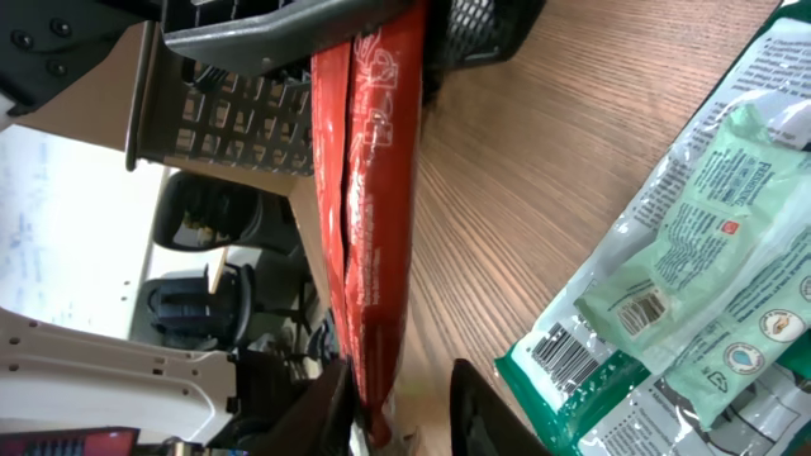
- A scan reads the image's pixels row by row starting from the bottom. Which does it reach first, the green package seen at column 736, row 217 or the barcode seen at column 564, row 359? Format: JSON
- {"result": "the barcode"}
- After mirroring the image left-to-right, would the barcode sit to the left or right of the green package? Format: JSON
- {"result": "right"}
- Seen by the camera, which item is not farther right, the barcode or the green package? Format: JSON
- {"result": "the barcode"}
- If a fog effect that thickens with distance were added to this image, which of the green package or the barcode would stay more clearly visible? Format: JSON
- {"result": "the green package"}
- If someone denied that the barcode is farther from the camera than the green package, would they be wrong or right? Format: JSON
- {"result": "wrong"}
